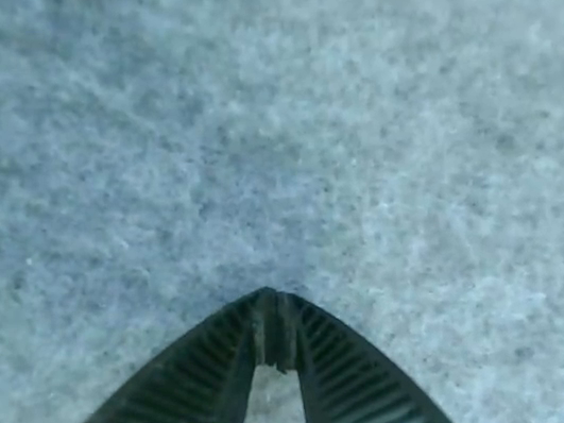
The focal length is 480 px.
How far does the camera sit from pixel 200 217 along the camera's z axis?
111 millimetres

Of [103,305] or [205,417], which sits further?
[103,305]

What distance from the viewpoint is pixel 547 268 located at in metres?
0.111

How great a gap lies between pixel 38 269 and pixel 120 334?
0.024m

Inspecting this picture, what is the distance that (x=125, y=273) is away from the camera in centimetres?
11.4

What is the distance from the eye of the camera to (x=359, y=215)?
4.34 inches

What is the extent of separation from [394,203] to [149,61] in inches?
2.47

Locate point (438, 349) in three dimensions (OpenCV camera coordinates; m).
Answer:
(0.038, 0.034, 0.116)

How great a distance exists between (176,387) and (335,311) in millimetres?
44

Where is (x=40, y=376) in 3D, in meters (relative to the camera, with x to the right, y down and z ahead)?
(-0.058, 0.040, 0.119)

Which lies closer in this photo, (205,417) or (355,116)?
(205,417)

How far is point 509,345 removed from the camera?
0.115m

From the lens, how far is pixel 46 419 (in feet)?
0.396

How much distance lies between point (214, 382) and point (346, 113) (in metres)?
0.062

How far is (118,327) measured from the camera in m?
0.116

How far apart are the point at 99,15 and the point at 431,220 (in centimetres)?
8.6

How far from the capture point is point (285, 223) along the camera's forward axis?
111 mm

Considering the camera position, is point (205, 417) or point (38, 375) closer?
point (205, 417)

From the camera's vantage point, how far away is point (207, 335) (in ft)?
0.317

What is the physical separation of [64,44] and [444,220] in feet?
0.303

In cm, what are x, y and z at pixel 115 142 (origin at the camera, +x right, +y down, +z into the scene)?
(-3.7, -1.5, 10.9)
